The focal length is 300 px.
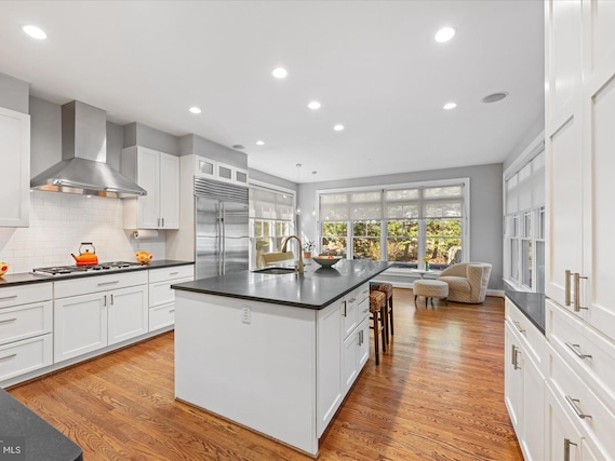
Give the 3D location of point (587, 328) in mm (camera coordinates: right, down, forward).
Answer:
(908, 320, 1015)

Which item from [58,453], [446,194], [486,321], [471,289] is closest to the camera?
[58,453]

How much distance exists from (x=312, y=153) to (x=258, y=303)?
4.07 meters

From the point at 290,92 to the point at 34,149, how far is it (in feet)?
9.35

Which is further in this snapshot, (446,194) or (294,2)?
(446,194)

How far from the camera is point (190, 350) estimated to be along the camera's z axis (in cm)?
221

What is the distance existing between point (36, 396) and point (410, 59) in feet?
13.7

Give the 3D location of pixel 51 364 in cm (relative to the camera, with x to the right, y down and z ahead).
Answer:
(-240, 125, 272)

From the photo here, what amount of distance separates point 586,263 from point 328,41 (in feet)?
7.06

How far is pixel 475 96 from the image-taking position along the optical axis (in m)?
3.28

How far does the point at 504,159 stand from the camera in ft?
19.8

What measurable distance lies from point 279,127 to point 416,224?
14.5 feet

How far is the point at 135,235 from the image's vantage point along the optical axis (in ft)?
13.6

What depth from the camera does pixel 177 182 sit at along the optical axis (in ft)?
14.6

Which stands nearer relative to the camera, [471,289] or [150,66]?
[150,66]

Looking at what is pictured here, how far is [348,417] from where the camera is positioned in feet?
7.09

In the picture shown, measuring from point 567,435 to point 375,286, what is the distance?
8.32 feet

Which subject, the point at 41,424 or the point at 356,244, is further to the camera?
the point at 356,244

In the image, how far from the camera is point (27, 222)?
2.85 m

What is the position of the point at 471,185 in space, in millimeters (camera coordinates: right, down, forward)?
(3514, -977, 6606)

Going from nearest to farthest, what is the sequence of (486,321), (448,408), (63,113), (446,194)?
1. (448,408)
2. (63,113)
3. (486,321)
4. (446,194)

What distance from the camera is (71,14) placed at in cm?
197

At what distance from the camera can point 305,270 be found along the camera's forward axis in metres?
3.27
